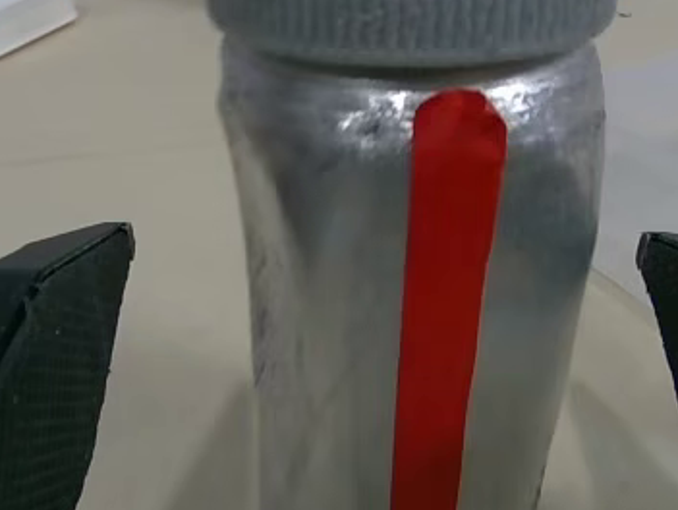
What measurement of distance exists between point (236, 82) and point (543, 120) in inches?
1.26

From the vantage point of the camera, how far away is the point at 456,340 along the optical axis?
81 mm

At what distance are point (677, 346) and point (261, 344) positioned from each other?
0.05 m

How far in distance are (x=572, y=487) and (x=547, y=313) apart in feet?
0.21

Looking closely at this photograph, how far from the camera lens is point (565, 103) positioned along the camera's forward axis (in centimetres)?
7.3

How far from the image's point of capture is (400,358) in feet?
0.27

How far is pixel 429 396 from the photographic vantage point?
0.08 meters

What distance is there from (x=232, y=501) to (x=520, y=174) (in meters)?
0.10

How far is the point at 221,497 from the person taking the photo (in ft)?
0.47

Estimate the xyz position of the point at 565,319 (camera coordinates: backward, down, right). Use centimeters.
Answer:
(-9.2, 0.8, 2.7)

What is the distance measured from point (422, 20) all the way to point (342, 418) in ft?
0.15

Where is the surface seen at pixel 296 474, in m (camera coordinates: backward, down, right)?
(-0.103, 0.029, -0.006)

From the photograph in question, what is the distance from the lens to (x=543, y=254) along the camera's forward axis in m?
0.08

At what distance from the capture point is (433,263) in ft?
0.25

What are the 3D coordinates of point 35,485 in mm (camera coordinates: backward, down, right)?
(-70, 21, -28)

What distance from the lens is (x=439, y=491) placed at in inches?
3.68

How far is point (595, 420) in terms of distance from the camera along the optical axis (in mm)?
152
